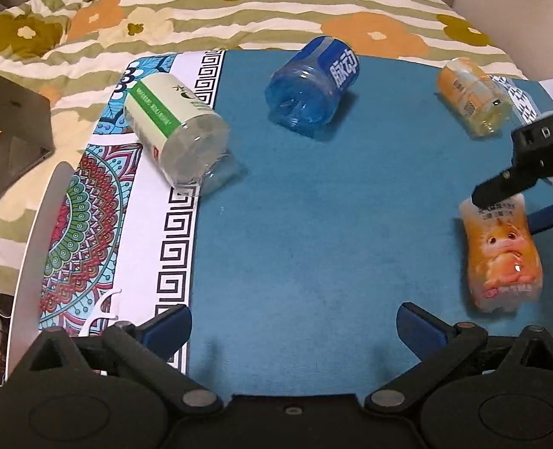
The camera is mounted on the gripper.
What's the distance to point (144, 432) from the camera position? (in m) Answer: 0.047
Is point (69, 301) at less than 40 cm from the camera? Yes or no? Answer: Yes
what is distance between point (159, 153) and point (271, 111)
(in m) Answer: 0.130
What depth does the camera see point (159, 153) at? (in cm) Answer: 21.4
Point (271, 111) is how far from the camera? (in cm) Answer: 29.9
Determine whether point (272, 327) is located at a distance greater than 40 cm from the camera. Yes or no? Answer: No
